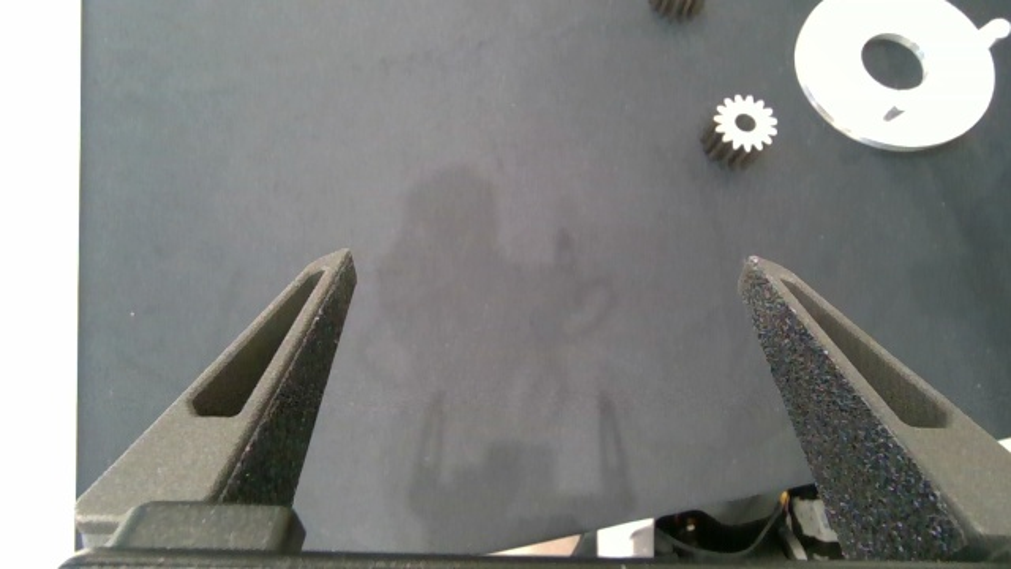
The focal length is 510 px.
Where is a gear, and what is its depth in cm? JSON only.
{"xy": [738, 135], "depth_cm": 34.1}
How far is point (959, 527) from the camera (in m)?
0.064
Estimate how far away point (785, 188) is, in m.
0.358
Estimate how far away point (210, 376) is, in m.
0.083
